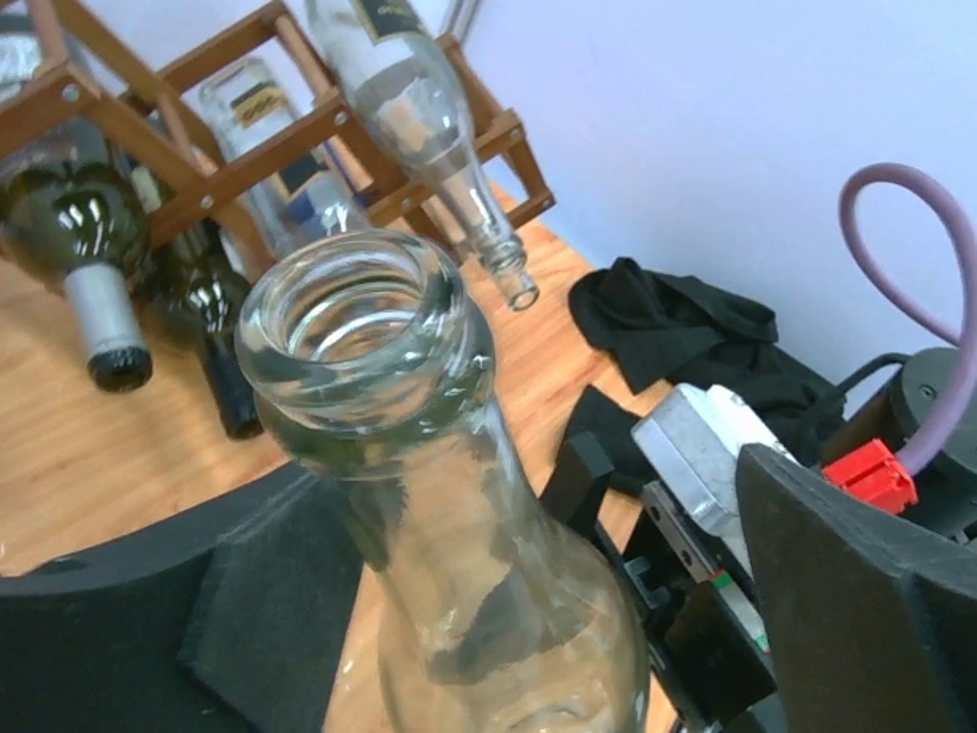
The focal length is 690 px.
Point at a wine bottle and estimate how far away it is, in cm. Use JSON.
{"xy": [303, 205], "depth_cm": 47.5}
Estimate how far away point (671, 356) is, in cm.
79.2
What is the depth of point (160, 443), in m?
0.495
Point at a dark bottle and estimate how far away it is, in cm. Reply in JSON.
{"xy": [195, 289], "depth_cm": 47.3}
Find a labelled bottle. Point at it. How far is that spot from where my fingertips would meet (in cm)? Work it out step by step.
Where the fingertips would meet: pixel (557, 444), depth ≈ 14.9 cm
Labelled bottle: pixel (383, 54), depth ≈ 49.7 cm
Forward = object depth − fingertip depth = 49.7 − 14.9 = 34.8 cm
Right of the fingertips ≈ -12.9 cm
Down from the fingertips ≈ -24.0 cm
Total distance = √(forward² + right² + down²) = √(34.8² + (-12.9)² + (-24.0)²) = 44.2 cm
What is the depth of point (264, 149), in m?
0.444
